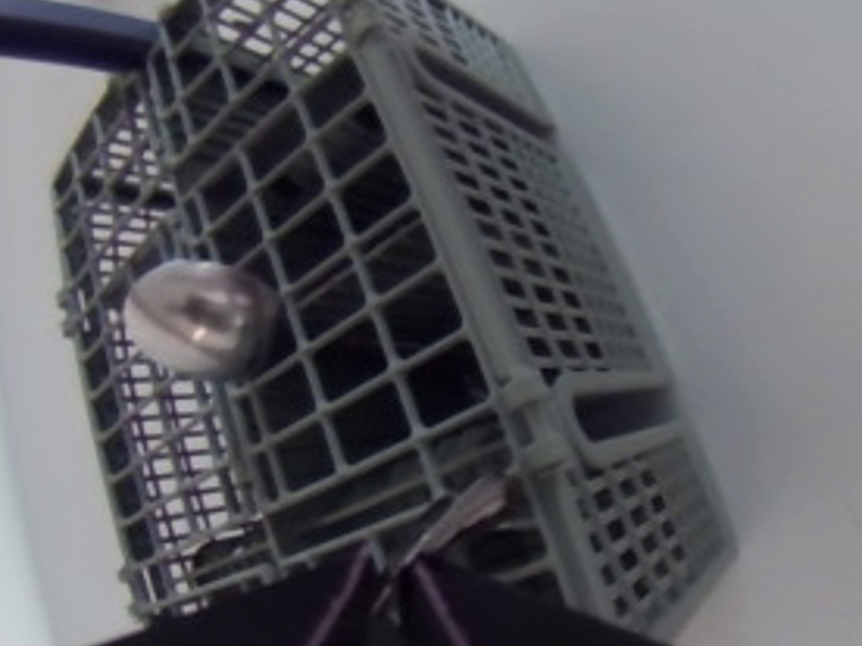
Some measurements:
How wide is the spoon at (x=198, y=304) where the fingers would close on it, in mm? 34 mm
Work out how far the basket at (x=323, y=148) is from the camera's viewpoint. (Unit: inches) 6.0 in
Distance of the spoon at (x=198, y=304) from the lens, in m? 0.150 m
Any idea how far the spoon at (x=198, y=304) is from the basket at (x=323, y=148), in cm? 4.5 cm
